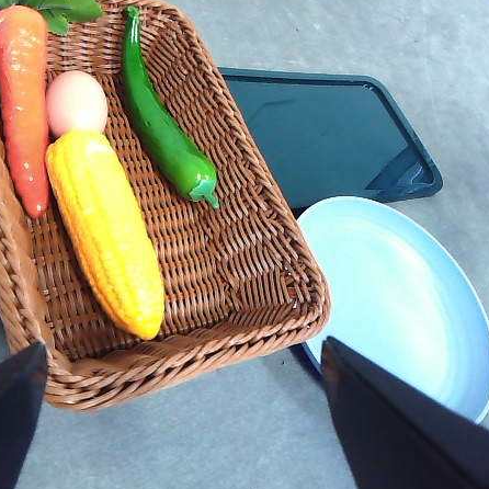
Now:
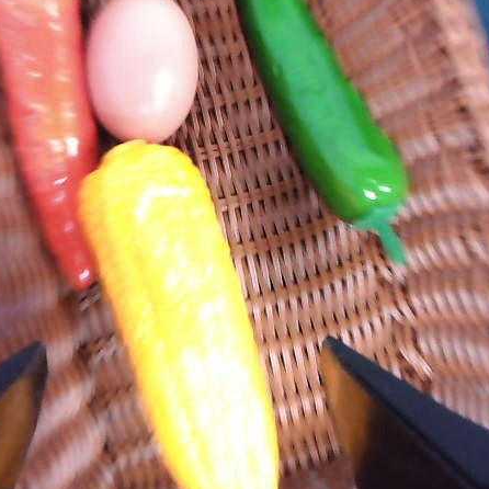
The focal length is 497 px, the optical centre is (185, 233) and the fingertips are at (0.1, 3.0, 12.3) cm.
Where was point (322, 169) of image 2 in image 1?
[174, 167]
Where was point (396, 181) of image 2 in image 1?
[211, 171]
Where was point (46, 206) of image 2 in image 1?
[20, 165]
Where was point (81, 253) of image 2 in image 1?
[37, 195]
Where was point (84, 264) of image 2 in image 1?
[38, 202]
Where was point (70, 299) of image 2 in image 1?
[25, 230]
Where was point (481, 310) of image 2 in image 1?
[259, 237]
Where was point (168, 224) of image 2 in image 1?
[102, 164]
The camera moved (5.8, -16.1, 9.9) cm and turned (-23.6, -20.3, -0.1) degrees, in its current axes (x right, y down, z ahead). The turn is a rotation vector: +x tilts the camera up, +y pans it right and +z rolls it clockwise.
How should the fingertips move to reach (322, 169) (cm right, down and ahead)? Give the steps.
Same point in image 1: (174, 167)
Lens distortion: small
Corrected for the turn = (174, 167) rotated by (23.6, 20.3, 0.1) degrees = (373, -82)
Disparity in y = -82 − 169 = -251 px
Pixels from centre = -82 − 233 = -315 px
Depth = (focal length × move down − pixels from centre × move ahead) / disparity = (497 × (-16.1) − (-315) × 9.9) / (-251) = (-8001.7 − (-3118.5)) / (-251) = -4883.2 / (-251) = 19.5 cm
Right of the camera = (x − centre x) × depth / focal length = (322 − 185) × 19.5 / 497 = 5.4 cm
Down from the camera = (y − centre y) × depth / focal length = (169 − 233) × 19.5 / 497 = -2.5 cm
Offset = (right, down, depth) − fingertips = (5.4, -2.5, 19.5) − (0.1, 3.0, 12.3) = (5.3, -5.5, 7.2) cm
Between the fingers? no
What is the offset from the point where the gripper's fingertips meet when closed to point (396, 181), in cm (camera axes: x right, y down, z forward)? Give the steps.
Same point in image 1: (211, 171)
Lens distortion: small
Corrected for the turn = (211, 171) rotated by (23.6, 20.3, 0.1) degrees = (423, -83)
Disparity in y = -83 − 181 = -264 px
Pixels from centre = -83 − 233 = -316 px
Depth = (focal length × move down − pixels from centre × move ahead) / disparity = (497 × (-16.1) − (-316) × 9.9) / (-264) = (-8001.7 − (-3128.4)) / (-264) = -4873.3 / (-264) = 18.5 cm
Right of the camera = (x − centre x) × depth / focal length = (396 − 185) × 18.5 / 497 = 7.9 cm
Down from the camera = (y − centre y) × depth / focal length = (181 − 233) × 18.5 / 497 = -1.9 cm
Offset = (right, down, depth) − fingertips = (7.9, -1.9, 18.5) − (0.1, 3.0, 12.3) = (7.8, -4.9, 6.2) cm
Between the fingers? no
